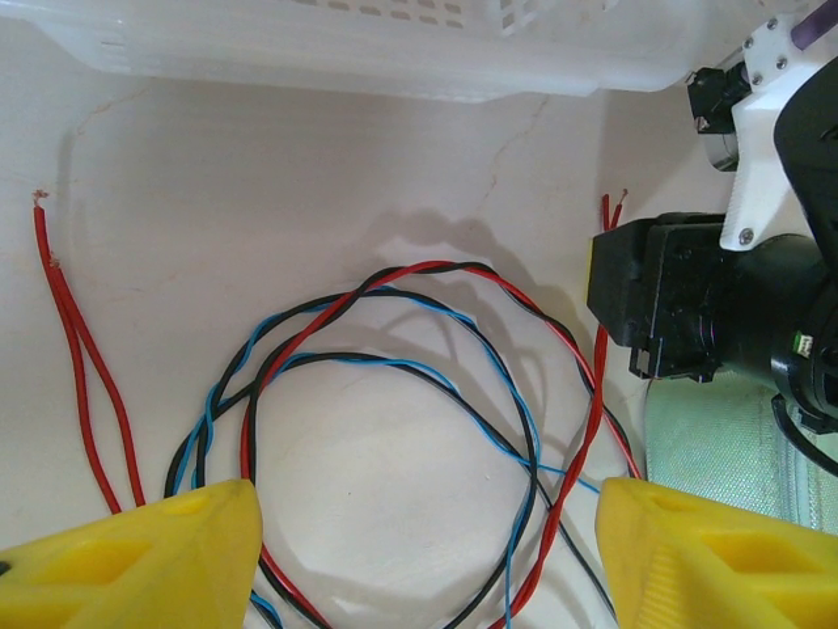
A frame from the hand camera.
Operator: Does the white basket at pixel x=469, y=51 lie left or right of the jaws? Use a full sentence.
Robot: The side of the gripper that the white basket at pixel x=469, y=51 is on is the right.
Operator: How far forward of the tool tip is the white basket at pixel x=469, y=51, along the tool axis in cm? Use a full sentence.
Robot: Projected onto the approach axis, the distance from the fingertips to the white basket at pixel x=469, y=51 comes to 10.2 centimeters.
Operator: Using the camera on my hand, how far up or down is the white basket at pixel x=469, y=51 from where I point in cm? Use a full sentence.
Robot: The vertical component of the white basket at pixel x=469, y=51's offset from the gripper axis, in the wrist image, is 7.6 centimeters up.
